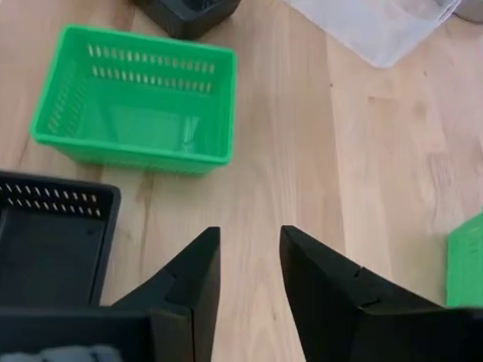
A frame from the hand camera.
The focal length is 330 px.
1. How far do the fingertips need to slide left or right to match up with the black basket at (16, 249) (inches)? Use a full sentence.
Relative to the jaws, the side-to-side position of the black basket at (16, 249) is 6.7 inches left.
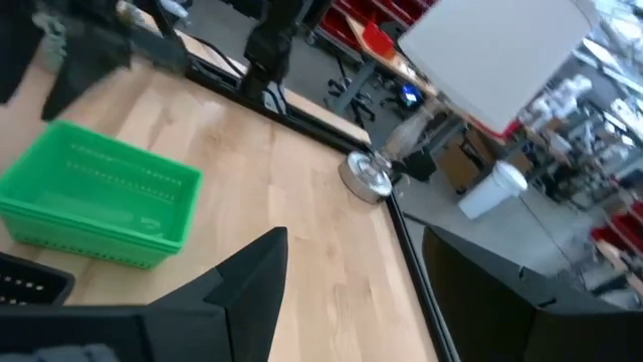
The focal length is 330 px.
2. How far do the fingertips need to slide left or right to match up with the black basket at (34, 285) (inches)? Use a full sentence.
Relative to the jaws, the side-to-side position of the black basket at (34, 285) is 9.0 inches left.
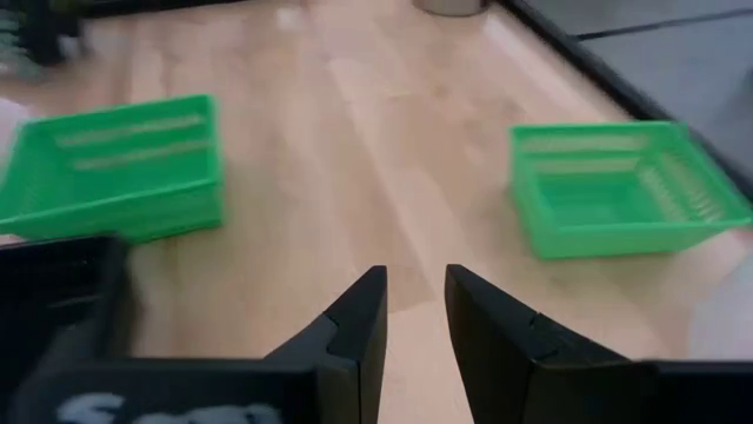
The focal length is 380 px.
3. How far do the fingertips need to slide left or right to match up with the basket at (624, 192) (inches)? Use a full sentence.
Relative to the jaws, the side-to-side position of the basket at (624, 192) is 8.5 inches right.
